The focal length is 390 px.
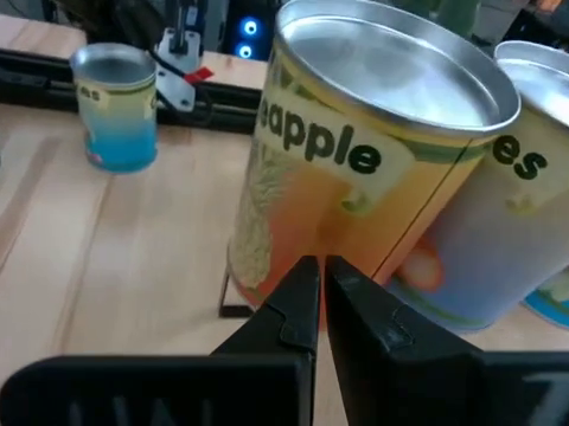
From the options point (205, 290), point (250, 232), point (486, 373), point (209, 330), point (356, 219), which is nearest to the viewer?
point (486, 373)

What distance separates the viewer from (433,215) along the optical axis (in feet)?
0.362

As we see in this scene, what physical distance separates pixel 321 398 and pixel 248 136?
0.298 meters

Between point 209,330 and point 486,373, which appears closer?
point 486,373

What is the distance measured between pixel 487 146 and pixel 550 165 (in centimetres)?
2.5

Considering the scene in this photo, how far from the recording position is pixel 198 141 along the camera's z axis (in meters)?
0.435

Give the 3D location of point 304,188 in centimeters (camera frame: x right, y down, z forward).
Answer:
(0.5, -0.6, 10.1)

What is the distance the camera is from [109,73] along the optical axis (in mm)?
322

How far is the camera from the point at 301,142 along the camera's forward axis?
0.094 metres

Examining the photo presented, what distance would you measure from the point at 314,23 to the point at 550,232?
0.094m

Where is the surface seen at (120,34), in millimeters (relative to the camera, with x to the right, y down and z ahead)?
(-154, -167, 364)

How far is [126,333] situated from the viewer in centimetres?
27.8

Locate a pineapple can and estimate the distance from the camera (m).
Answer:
(365, 178), 0.091 m

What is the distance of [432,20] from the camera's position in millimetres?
265

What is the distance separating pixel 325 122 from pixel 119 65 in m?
0.308

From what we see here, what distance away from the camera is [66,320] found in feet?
0.899

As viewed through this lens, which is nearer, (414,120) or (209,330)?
(414,120)

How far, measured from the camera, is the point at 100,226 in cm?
33.1
